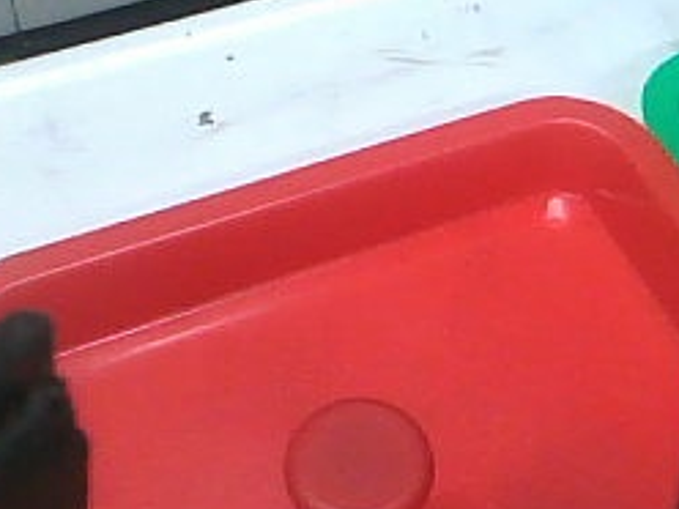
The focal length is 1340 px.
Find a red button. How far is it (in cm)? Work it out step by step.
Pixel: (360, 466)
Edge pixels: (286, 470), (433, 470)
Size in pixels = 433 - 286 = 147 px
True size ≈ 3.7 cm
Distance = focal length * true size / size in pixels = 1340 * 3.7 / 147 = 33.7 cm
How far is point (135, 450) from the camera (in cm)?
42.9
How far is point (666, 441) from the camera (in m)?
0.434
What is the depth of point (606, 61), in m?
0.564
